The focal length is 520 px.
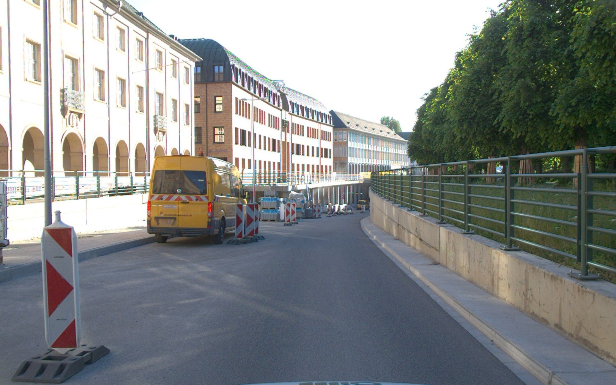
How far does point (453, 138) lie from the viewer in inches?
1278

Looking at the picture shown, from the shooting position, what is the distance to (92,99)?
34491 millimetres

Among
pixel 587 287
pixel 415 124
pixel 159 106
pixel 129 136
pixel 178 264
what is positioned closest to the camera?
pixel 587 287

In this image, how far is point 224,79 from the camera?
217 feet

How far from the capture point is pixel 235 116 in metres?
67.4

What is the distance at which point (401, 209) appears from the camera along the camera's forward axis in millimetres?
16297

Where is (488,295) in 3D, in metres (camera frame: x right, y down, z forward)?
(2.41, 1.39, 7.11)

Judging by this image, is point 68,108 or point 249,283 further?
point 68,108

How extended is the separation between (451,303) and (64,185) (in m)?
28.6

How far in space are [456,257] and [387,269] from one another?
5.29 ft

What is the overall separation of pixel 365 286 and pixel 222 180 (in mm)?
8502

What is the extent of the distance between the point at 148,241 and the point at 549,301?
40.8 feet

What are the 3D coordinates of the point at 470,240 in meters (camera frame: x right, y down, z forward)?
(2.59, 0.81, 8.55)

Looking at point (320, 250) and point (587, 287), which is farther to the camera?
point (320, 250)

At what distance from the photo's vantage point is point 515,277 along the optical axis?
6.58m

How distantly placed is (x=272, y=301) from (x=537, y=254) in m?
3.52

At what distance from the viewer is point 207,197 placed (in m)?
14.7

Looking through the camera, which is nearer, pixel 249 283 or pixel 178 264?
pixel 249 283

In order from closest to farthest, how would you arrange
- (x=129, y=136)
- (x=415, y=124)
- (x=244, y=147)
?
(x=129, y=136), (x=415, y=124), (x=244, y=147)

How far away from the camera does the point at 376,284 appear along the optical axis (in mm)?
8702

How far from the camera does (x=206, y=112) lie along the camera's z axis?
66774mm

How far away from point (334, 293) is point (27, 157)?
99.9 feet

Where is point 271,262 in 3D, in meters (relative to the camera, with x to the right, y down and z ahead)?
(-0.92, 1.54, 11.48)
